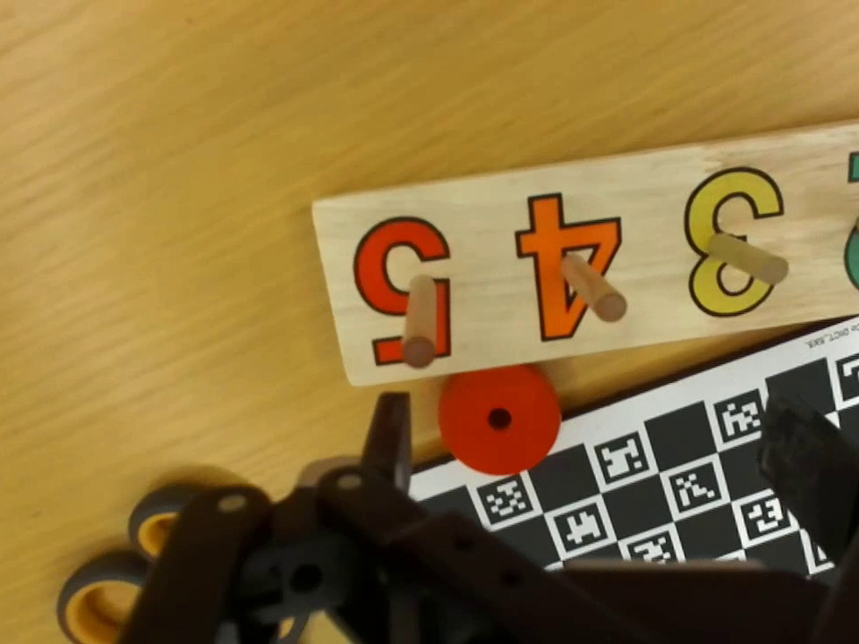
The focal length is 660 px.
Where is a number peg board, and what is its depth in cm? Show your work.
Position in the image: (657, 250)
Edges: (671, 148), (699, 337)
Span in pixels = √((699 − 671)² + (337 − 148)²) = 191 px
Actual span ≈ 5.4 cm
Depth = focal length × actual span / span in pixels = 660 × 5.4 / 191 = 18.7 cm
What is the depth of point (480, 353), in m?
0.18
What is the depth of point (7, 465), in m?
0.20
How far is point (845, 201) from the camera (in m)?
0.18
